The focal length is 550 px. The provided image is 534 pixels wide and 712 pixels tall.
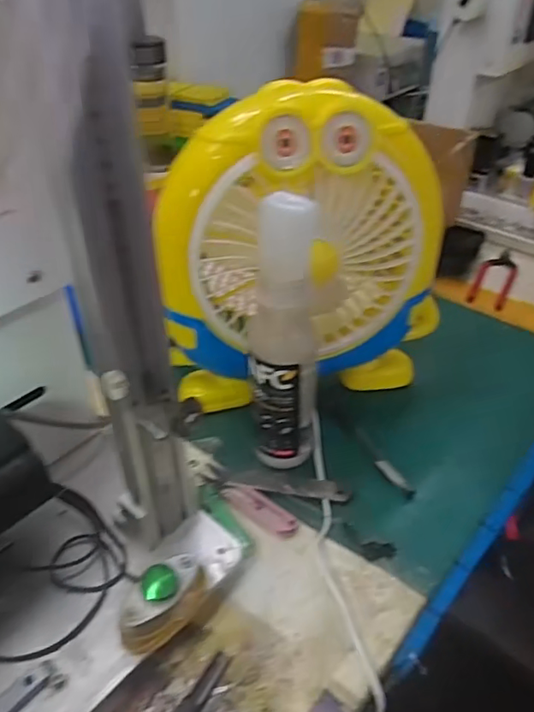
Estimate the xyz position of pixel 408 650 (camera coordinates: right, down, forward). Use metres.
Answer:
(0.089, 0.185, 0.344)

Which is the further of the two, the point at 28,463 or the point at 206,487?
the point at 206,487

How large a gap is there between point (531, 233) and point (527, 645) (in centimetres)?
69.1

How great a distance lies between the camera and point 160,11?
39.77 inches

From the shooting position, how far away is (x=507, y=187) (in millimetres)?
849

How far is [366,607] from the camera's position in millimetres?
363

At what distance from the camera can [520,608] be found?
1014mm

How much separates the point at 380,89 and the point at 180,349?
1072mm

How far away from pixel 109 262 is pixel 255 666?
26.1 cm

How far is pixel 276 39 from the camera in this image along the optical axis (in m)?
1.165

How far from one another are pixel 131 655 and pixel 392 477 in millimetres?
228

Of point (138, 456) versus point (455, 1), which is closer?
point (138, 456)

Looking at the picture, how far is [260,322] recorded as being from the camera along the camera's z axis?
39.2cm

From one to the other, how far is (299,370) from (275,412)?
4.6 cm

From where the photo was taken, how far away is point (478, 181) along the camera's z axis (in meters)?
0.849

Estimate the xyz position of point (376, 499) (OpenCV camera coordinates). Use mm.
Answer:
(87, 114, 438)

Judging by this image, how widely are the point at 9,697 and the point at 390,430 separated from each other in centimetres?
35.7

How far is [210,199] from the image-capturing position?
1.338 feet

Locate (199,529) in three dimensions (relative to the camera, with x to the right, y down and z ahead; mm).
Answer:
(-49, 127, 403)

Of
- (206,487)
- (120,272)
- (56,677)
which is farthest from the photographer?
(206,487)

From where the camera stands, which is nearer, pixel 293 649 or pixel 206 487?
pixel 293 649

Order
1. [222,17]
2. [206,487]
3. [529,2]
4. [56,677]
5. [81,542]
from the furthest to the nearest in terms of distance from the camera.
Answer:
1. [222,17]
2. [529,2]
3. [206,487]
4. [81,542]
5. [56,677]

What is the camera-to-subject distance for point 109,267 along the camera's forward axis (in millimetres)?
259
